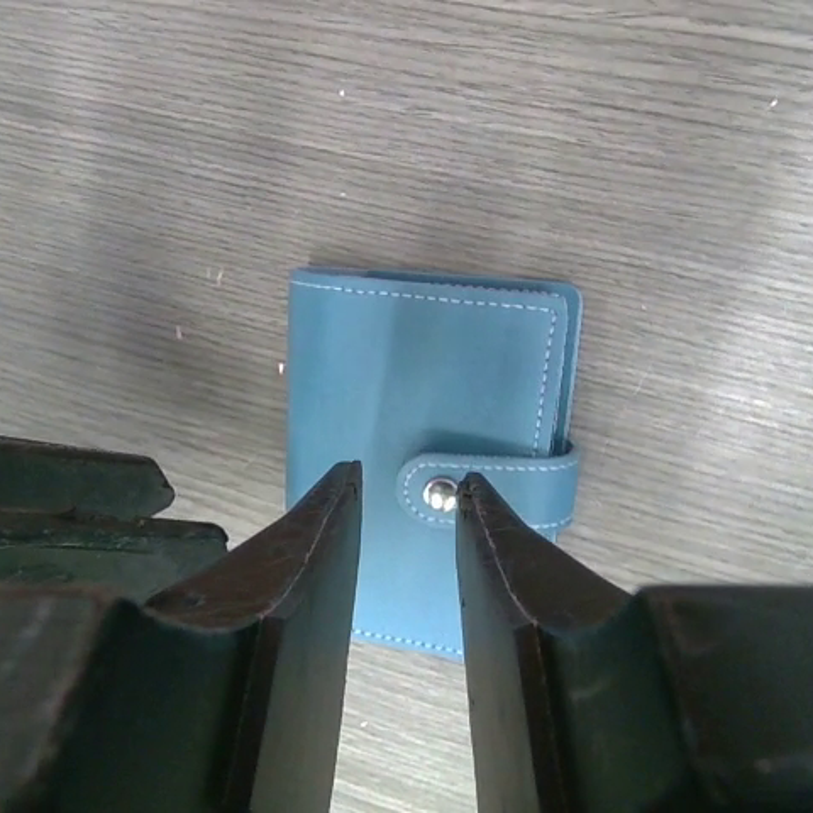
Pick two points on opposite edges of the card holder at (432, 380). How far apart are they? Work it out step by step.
Physical size ≈ 7.9 cm
Edge pixels: (287, 461), (578, 465)
Apparent size = √((578 − 287)² + (465 − 461)²) = 291 px
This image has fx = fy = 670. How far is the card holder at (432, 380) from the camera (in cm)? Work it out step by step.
Distance from the camera = focal length × physical size ÷ apparent size = 670 × 7.9 ÷ 291 = 18.2 cm
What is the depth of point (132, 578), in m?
0.140
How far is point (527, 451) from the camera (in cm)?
16.9
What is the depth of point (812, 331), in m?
0.164
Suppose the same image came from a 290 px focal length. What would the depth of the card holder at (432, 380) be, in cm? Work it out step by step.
Distance from the camera = focal length × physical size ÷ apparent size = 290 × 7.9 ÷ 291 = 7.9 cm
